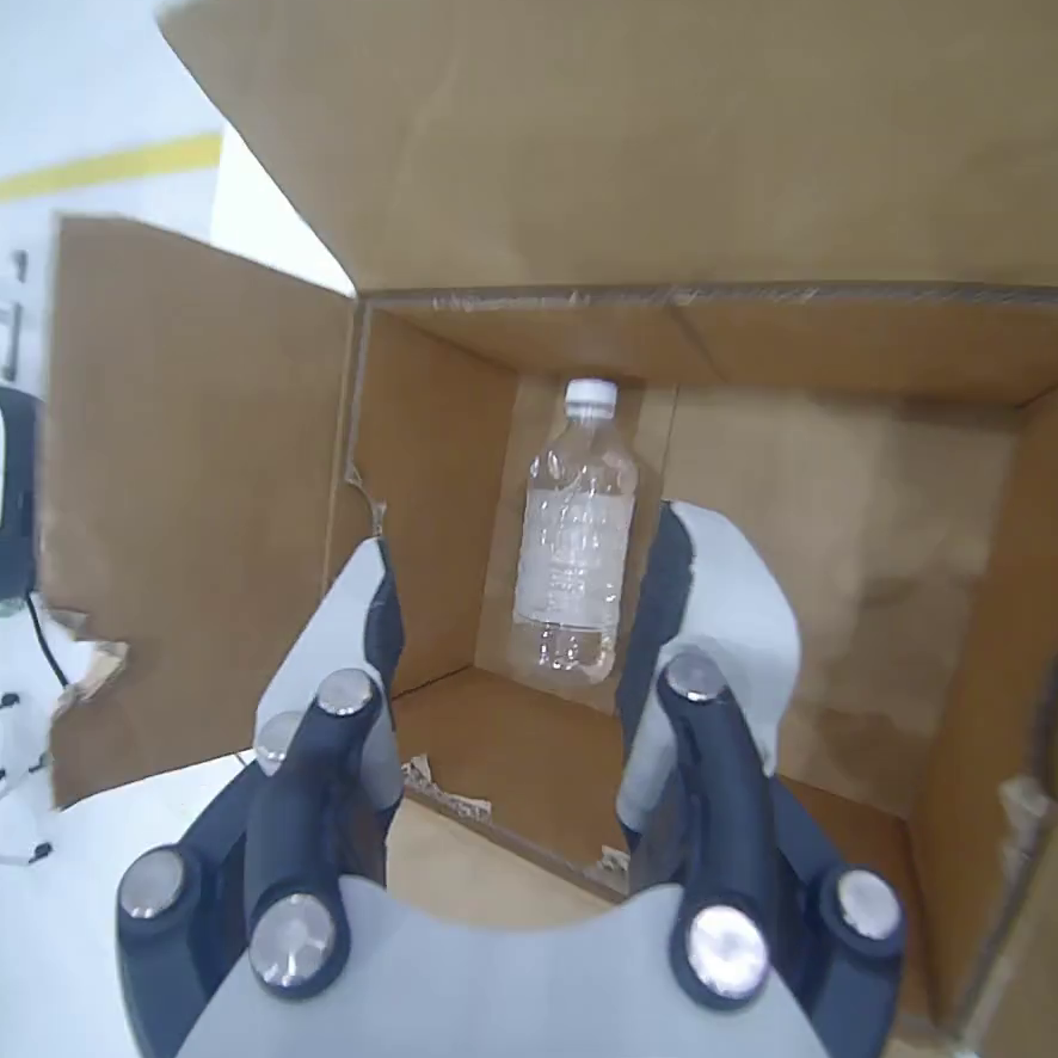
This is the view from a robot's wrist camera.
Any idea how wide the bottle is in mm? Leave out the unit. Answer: 65
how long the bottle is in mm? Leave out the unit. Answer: 179
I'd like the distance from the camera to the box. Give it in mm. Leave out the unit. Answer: 139
